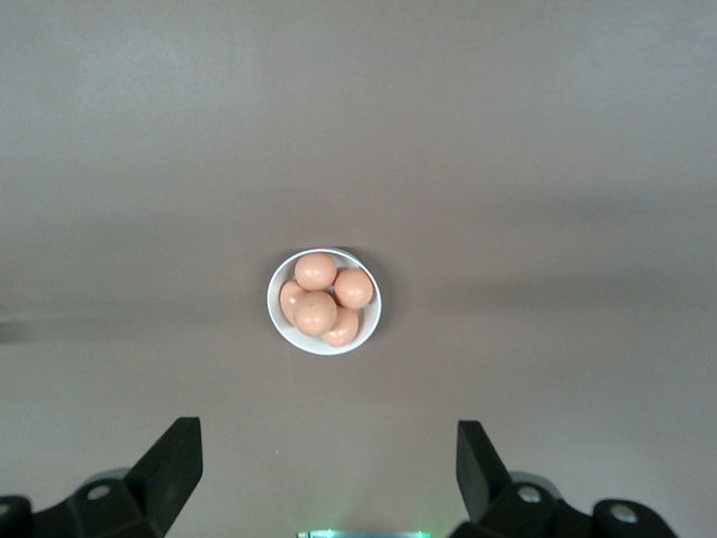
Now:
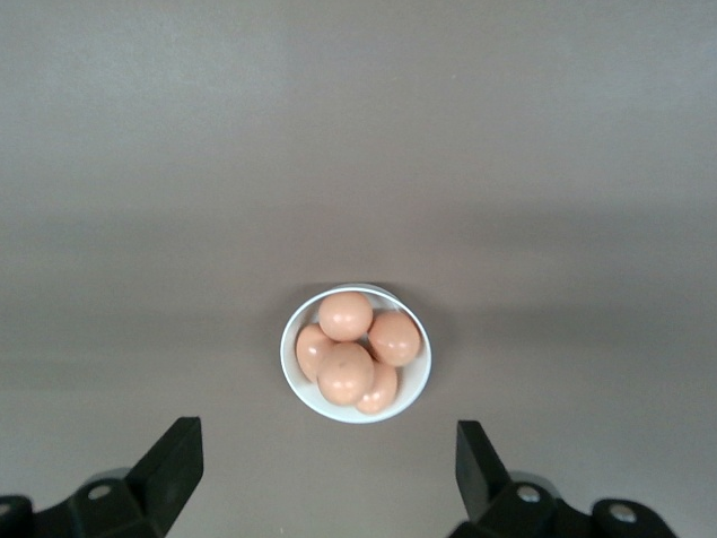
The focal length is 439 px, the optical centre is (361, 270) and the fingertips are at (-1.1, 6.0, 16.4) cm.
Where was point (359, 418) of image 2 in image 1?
[329, 350]
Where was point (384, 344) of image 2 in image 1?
[345, 291]
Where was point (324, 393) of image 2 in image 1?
[300, 329]
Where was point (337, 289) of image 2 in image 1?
[308, 251]
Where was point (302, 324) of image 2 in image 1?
[284, 281]
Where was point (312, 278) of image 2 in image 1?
[290, 245]
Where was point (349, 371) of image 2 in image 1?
[316, 310]
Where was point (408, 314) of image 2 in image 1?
[364, 270]
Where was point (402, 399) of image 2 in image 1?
[362, 335]
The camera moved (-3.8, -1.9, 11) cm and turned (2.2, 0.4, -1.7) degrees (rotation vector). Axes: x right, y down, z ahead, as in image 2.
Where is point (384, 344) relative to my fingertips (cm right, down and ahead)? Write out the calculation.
In image 1: (345, 291)
Lens distortion: small
Without the rotation = (345, 291) rotated by (-2.2, -0.4, 1.7) degrees = (341, 307)
Shift in x = 341 − 384 = -43 px
Pixels from centre = 341 − 361 = -20 px
Depth = (focal length × move right − pixels from centre × move ahead) ÷ shift = (439 × (-3.8) − (-20) × 11) ÷ (-43) = (-1668.2 − (-220)) ÷ (-43) = -1448.2 ÷ (-43) = 33.7 cm
Right of the camera = (x − centre x) × depth ÷ focal length = (384 − 361) × 33.7 ÷ 439 = 1.8 cm
Down from the camera = (y − centre y) × depth ÷ focal length = (344 − 270) × 33.7 ÷ 439 = 5.7 cm
Offset = (right, down, depth) − fingertips = (1.8, 5.7, 33.7) − (-1.1, 6.0, 16.4) = (2.9, -0.3, 17.3) cm
Would the fingertips close on that exact spot? no
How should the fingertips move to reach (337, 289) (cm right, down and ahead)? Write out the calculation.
In image 1: (308, 251)
Lens distortion: small
Without the rotation = (308, 251) rotated by (-2.2, -0.4, 1.7) degrees = (305, 266)
Shift in x = 305 − 337 = -32 px
Pixels from centre = 305 − 361 = -56 px
Depth = (focal length × move right − pixels from centre × move ahead) ÷ shift = (439 × (-3.8) − (-56) × 11) ÷ (-32) = (-1668.2 − (-616)) ÷ (-32) = -1052.2 ÷ (-32) = 32.9 cm
Right of the camera = (x − centre x) × depth ÷ focal length = (337 − 361) × 32.9 ÷ 439 = -1.8 cm
Down from the camera = (y − centre y) × depth ÷ focal length = (289 − 270) × 32.9 ÷ 439 = 1.4 cm
Offset = (right, down, depth) − fingertips = (-1.8, 1.4, 32.9) − (-1.1, 6.0, 16.4) = (-0.7, -4.6, 16.5) cm
Would the fingertips close on that exact spot? no
